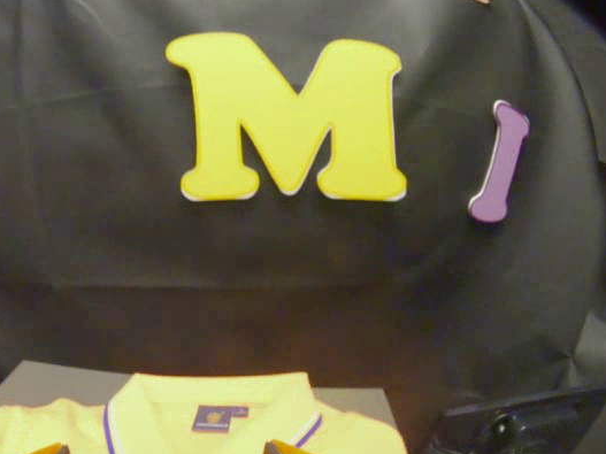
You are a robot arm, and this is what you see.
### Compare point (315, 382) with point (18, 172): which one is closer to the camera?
Point (18, 172)

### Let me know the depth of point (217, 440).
Around 201 millimeters

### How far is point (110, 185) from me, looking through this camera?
Around 515 millimeters

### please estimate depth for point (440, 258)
Around 717 millimeters

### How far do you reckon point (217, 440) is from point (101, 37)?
Around 623 millimeters

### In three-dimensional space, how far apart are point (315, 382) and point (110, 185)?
Around 603 millimeters

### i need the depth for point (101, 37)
Around 449 millimeters

